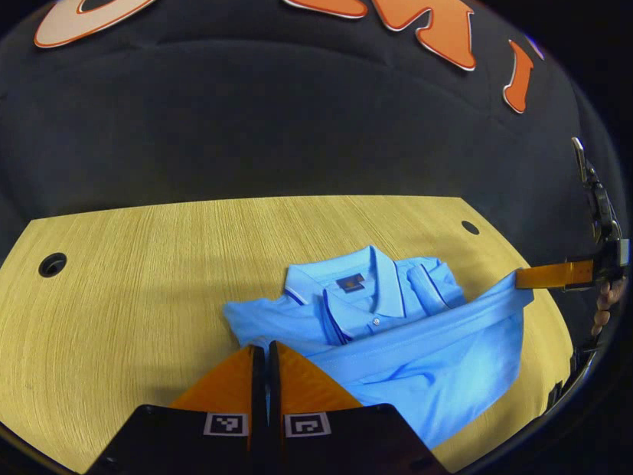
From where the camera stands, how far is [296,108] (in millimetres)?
295

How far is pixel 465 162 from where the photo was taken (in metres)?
0.513

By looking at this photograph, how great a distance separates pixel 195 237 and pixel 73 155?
254mm

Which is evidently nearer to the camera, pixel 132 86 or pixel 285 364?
pixel 285 364

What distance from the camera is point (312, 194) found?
1.539 ft

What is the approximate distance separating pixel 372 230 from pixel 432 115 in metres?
0.276

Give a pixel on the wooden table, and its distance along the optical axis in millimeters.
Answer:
(142,291), 225 millimeters

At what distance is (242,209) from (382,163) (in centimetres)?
28.3

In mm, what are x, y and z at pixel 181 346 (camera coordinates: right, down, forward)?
(-127, 124, 191)

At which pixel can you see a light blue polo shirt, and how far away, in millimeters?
[387, 320], 274 millimeters

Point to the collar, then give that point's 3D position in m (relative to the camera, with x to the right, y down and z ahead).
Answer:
(364, 283), at (0.066, 0.067, 0.316)

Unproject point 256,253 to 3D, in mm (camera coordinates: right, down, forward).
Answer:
(-81, 24, 324)

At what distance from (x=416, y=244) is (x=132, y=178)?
1.643ft

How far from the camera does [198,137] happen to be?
283mm

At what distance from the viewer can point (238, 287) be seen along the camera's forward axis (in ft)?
0.890

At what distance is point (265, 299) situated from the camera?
0.261 meters

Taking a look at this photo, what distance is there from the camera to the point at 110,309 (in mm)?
191

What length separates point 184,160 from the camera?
1.011 ft

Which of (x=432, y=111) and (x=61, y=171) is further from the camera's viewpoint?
(x=432, y=111)

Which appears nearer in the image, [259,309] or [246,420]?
[246,420]
